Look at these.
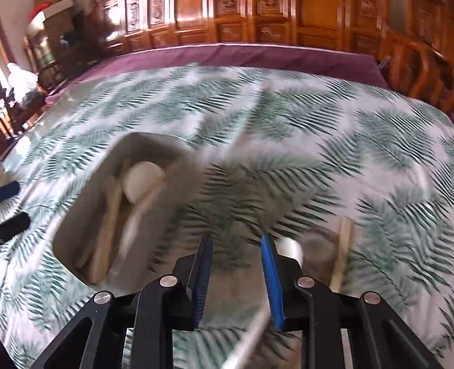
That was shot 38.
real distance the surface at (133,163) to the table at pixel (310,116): 302 millimetres
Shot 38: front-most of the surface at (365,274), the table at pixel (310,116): The surface at (365,274)
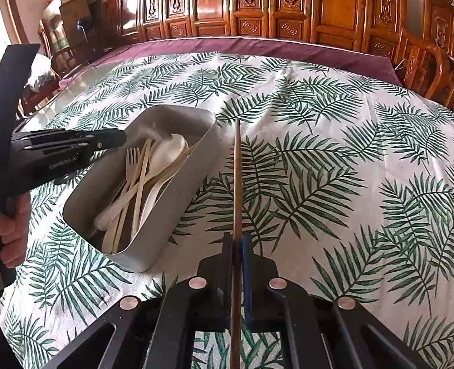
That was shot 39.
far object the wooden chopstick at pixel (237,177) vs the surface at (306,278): The surface at (306,278)
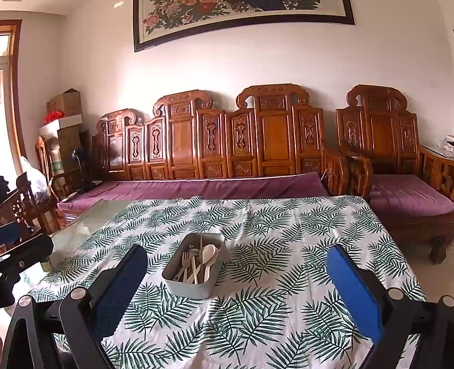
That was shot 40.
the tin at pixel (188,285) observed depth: 453 millimetres
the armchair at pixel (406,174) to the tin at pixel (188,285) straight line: 1647 millimetres
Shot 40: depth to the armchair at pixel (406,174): 1233 millimetres
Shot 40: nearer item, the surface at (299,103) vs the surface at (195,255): The surface at (195,255)
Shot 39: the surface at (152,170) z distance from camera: 266 millimetres
